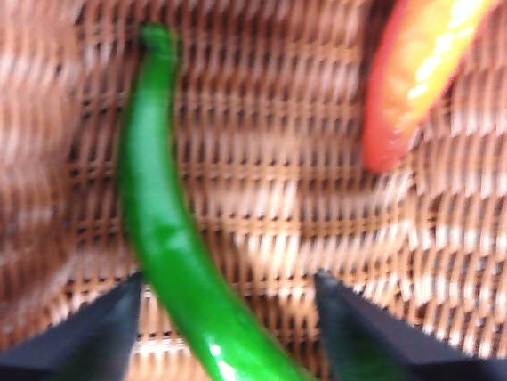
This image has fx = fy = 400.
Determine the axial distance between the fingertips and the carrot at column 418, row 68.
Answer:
2.3 cm.
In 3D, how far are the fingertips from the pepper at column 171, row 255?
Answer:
2.1 cm.
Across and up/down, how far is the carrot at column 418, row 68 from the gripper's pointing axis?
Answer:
6.1 cm to the right, 6.6 cm up.
